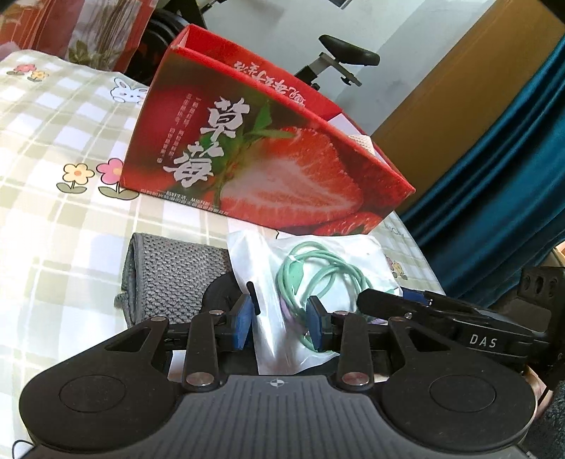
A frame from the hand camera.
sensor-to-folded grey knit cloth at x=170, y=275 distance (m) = 0.150
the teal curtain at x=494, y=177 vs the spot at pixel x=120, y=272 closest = spot at pixel x=120, y=272
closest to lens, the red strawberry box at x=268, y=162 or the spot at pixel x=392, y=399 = spot at pixel x=392, y=399
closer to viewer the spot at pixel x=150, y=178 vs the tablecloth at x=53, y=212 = tablecloth at x=53, y=212
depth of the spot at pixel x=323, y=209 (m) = 0.284
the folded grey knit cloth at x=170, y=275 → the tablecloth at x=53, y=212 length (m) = 0.110
